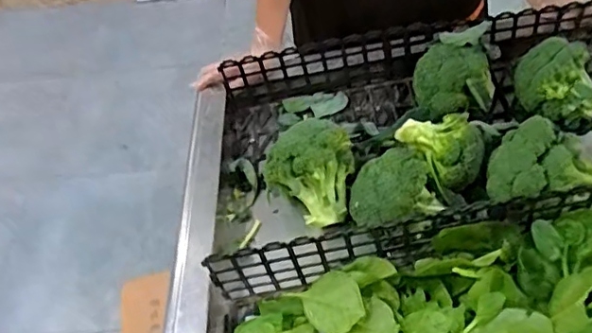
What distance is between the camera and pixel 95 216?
1800 mm

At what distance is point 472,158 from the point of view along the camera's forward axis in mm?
770

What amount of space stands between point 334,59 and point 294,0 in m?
0.145

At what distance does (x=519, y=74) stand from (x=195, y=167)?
0.532 meters

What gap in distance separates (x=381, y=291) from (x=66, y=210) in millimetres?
1414

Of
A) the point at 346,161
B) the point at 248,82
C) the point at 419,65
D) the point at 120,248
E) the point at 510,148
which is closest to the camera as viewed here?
the point at 510,148

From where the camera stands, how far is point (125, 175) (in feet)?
6.124

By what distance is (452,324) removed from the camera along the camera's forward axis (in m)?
0.655

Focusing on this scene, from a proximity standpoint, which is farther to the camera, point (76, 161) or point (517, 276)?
point (76, 161)

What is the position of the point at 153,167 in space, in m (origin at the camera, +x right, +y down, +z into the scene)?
(-0.460, 0.003, 1.846)

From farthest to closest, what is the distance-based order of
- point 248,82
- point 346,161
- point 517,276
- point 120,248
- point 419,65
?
point 120,248
point 248,82
point 419,65
point 346,161
point 517,276

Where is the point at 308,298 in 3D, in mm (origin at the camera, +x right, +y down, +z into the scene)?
(17, 172, 739)

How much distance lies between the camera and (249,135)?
3.312 ft

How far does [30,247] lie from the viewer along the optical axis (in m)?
1.827

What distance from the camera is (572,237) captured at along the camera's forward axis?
0.703 meters

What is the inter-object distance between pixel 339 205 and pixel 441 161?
16.2 cm

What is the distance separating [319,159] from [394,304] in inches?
8.99

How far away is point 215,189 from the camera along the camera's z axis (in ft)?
2.852

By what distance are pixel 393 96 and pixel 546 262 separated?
0.424 m

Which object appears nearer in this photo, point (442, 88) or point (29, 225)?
point (442, 88)

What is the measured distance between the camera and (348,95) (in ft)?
3.350

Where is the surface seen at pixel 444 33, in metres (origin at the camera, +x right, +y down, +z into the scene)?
(0.249, -0.223, 0.929)
